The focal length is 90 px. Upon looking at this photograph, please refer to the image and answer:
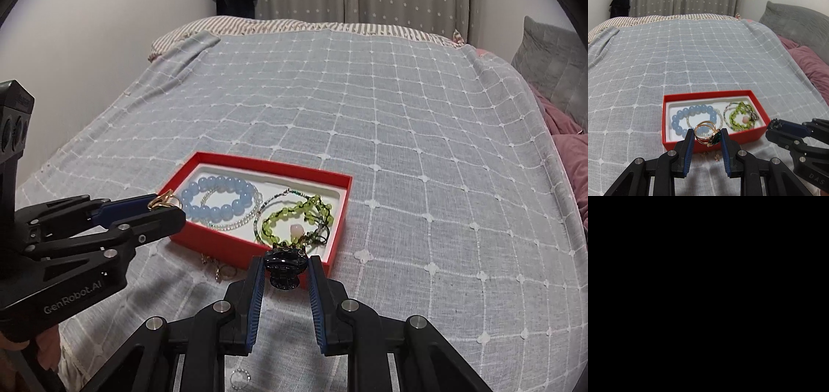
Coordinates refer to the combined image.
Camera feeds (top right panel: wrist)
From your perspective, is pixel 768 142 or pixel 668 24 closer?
pixel 768 142

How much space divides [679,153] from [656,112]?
6.26 inches

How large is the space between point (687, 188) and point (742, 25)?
809mm

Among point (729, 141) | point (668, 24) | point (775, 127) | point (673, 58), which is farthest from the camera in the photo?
point (668, 24)

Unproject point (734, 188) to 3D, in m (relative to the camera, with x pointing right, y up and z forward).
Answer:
(0.043, -0.142, 0.126)

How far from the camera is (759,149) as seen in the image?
18.1 cm

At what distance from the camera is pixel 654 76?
292 millimetres

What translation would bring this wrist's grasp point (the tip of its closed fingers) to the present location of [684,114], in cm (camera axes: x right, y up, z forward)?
(-3.9, 1.1, 4.2)

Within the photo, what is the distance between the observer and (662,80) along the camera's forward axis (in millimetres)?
288

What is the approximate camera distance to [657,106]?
0.220 m

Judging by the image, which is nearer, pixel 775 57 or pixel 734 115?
pixel 734 115

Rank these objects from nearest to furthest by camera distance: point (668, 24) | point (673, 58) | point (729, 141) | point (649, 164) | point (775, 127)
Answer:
point (649, 164) < point (729, 141) < point (775, 127) < point (673, 58) < point (668, 24)

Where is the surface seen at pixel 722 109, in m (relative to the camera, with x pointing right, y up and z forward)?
(0.026, -0.017, 0.196)

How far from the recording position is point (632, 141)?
15.4cm

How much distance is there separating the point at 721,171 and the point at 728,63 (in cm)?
35.5

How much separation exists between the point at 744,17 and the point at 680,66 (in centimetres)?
228.6

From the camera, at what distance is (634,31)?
457 mm

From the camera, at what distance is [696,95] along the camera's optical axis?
0.193 m

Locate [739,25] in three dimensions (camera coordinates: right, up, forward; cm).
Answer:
(20.4, 49.2, 55.3)

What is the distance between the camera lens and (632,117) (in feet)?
0.620

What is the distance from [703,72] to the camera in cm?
34.0

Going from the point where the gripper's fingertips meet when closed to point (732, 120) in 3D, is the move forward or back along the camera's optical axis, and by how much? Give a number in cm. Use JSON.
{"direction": "forward", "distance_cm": 5.2}

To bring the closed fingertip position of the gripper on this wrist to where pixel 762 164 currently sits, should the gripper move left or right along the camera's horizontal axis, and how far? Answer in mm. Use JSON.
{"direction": "right", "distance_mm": 39}

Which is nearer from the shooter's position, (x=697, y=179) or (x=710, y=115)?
(x=697, y=179)

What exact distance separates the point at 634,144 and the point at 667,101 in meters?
0.106

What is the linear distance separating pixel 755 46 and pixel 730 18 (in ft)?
1.040

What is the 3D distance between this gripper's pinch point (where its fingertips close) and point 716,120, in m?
0.050
